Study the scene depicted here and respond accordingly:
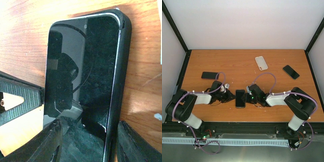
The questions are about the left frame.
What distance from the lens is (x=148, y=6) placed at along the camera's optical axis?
80 mm

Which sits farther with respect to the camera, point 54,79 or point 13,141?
point 13,141

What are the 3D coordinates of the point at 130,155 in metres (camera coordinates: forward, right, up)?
(0.068, 0.026, -0.039)

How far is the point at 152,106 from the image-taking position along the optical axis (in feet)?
0.27

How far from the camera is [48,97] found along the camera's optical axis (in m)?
0.13

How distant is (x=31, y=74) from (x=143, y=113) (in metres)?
0.15

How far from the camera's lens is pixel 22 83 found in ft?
0.44

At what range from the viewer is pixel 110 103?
0.273 feet

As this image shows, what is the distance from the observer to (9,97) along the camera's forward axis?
0.820ft

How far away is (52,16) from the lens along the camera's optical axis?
15.2 centimetres

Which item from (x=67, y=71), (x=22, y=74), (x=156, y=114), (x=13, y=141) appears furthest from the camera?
(x=13, y=141)

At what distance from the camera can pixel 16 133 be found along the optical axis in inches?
9.22

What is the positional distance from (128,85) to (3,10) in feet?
0.94

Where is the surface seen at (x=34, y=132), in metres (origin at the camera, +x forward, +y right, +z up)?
(0.189, -0.065, -0.072)

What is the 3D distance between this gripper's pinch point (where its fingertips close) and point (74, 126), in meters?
0.01

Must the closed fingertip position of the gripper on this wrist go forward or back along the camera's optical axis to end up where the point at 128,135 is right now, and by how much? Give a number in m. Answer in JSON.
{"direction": "back", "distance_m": 0.025}

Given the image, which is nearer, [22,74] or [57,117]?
[57,117]

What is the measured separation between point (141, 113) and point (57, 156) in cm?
6.2

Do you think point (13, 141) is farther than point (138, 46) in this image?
Yes

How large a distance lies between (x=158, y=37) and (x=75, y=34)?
0.183 feet

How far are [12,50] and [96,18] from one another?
19.8 cm

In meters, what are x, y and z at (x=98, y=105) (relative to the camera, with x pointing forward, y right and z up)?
(0.089, 0.012, -0.017)

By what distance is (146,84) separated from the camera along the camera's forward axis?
8.3 centimetres

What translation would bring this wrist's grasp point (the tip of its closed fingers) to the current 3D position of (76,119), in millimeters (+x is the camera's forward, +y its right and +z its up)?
(7, -10, 3)

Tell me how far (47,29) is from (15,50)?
0.10 m

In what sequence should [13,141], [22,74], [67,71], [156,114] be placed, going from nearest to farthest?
1. [156,114]
2. [67,71]
3. [22,74]
4. [13,141]

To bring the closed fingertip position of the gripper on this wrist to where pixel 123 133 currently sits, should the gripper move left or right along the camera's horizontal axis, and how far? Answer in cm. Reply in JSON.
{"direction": "right", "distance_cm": 1.9}
